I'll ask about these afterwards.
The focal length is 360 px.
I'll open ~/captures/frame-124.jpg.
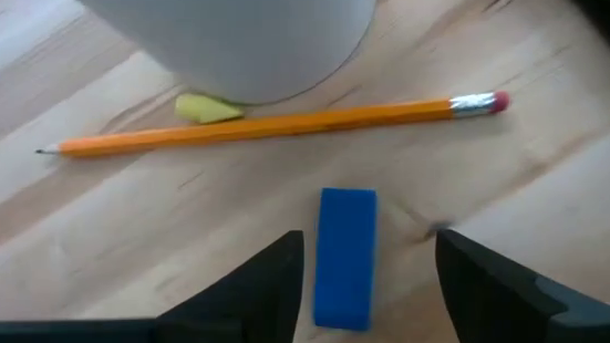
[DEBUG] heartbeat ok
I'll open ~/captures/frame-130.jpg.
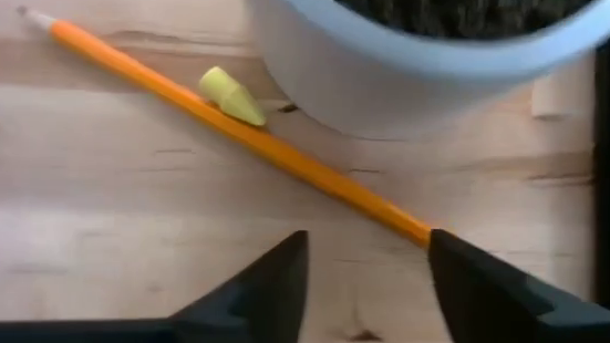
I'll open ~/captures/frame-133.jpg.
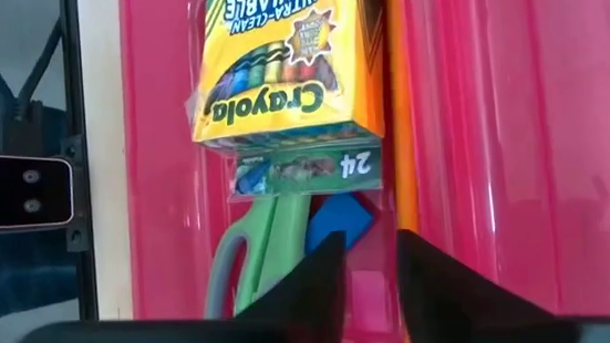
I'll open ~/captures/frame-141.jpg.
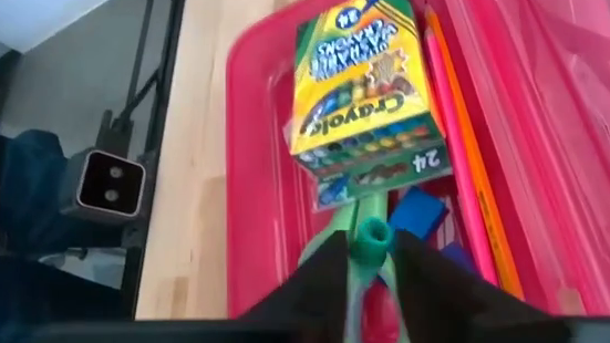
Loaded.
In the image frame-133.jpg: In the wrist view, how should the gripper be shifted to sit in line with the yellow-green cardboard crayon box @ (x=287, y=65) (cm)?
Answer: 3 to the left, 5 up
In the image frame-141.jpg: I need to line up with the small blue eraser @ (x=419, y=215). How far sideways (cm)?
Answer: 3 to the right
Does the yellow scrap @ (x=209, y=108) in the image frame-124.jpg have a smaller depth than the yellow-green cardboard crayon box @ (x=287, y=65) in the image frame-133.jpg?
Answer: no
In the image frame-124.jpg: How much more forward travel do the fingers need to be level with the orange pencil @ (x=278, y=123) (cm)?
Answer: 4
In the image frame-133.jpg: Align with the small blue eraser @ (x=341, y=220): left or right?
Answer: left
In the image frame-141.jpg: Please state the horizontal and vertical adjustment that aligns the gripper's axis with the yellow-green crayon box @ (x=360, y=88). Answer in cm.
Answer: 0 to the left, 4 up
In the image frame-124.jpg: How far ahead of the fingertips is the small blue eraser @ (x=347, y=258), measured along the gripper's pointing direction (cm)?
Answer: 1
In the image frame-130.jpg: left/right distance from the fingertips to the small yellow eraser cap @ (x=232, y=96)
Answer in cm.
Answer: 5 to the left
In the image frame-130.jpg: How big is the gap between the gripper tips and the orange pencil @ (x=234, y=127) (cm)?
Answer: 6
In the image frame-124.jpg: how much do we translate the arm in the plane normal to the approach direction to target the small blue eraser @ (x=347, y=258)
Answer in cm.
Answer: 1 to the left, 1 down
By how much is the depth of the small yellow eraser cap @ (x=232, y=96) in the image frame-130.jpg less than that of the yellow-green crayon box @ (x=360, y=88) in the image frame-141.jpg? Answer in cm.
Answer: 5
